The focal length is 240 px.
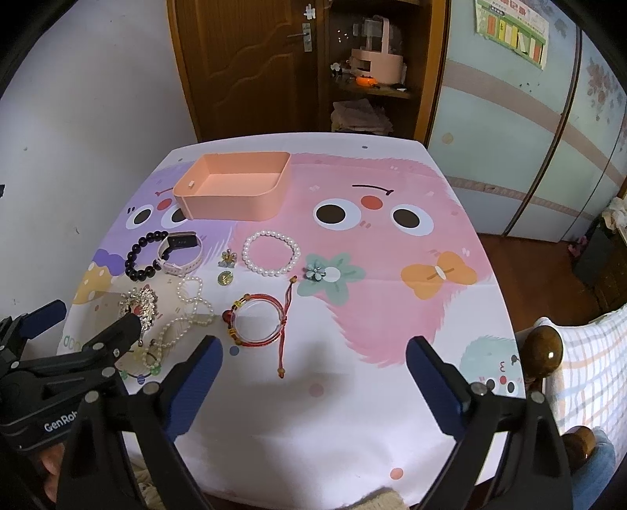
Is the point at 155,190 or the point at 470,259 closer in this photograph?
the point at 470,259

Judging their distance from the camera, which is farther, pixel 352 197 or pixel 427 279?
pixel 352 197

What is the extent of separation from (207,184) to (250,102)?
47.72 inches

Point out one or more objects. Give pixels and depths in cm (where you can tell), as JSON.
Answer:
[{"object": "black bead bracelet", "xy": [143, 257]}, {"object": "checked cloth", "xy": [579, 353]}, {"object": "silver hair comb", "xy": [141, 302], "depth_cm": 25.4}, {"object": "cartoon cloth", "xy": [392, 274], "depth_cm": 27.3}, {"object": "empty pink box", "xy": [234, 186], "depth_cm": 38.2}, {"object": "white pearl bracelet", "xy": [270, 253]}]

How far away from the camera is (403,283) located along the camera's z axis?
0.871 ft

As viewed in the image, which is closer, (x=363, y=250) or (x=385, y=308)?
(x=385, y=308)

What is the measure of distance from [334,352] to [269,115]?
153.5 cm

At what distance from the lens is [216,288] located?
0.875ft

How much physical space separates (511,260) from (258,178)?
151.8cm

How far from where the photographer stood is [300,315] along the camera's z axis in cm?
24.6

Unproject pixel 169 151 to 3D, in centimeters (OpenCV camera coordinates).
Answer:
(-83.7, -68.7, 107.9)

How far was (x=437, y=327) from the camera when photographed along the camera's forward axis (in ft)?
0.758

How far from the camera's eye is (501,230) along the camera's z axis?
1.154 m

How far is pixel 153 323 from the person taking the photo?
0.780 feet

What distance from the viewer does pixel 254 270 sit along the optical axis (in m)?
0.278

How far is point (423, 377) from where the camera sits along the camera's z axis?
0.089m

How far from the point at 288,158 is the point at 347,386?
348 millimetres

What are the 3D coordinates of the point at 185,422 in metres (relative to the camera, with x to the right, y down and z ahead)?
(-0.047, 0.056, 0.066)
